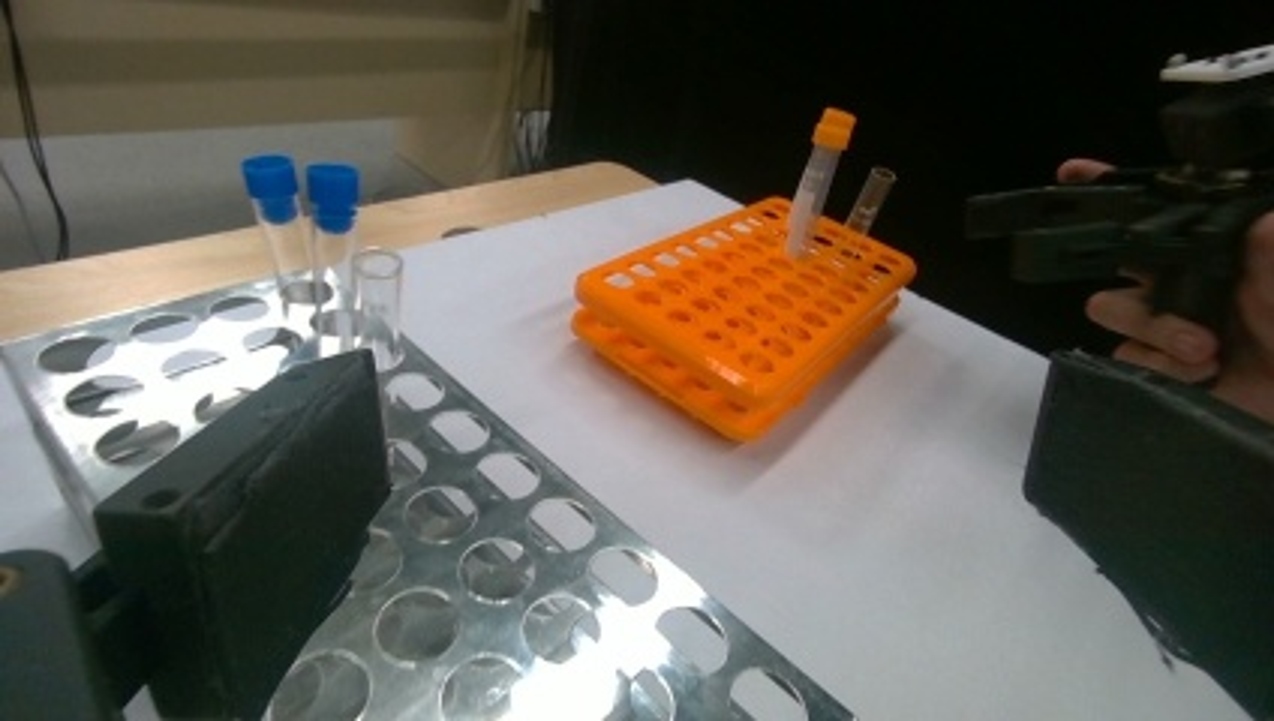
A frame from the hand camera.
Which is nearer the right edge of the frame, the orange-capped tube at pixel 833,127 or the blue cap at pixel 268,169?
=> the orange-capped tube
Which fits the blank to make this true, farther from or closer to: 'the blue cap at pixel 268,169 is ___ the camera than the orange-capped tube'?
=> closer to
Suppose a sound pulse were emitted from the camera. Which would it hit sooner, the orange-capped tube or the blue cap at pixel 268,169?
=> the blue cap
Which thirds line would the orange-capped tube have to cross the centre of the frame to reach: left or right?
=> left
